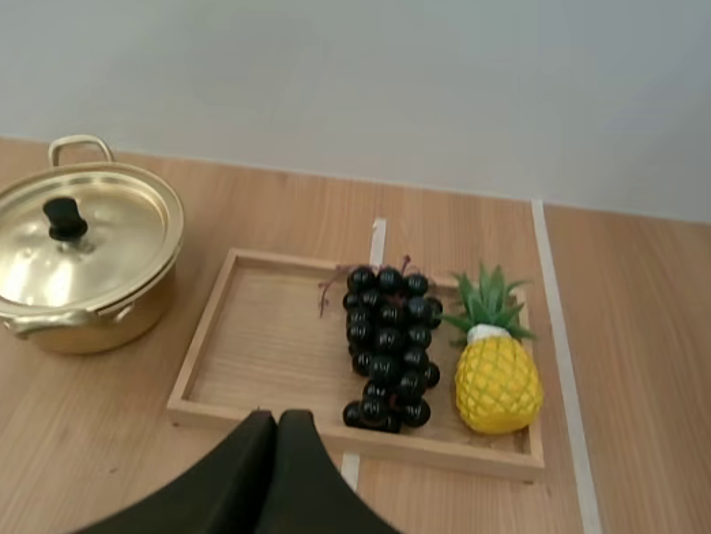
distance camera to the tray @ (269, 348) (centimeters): 41.6
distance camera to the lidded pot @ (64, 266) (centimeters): 37.3
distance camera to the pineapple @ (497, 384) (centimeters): 34.4
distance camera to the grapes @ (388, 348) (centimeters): 36.9
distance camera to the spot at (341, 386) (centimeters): 39.7
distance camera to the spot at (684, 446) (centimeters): 39.3
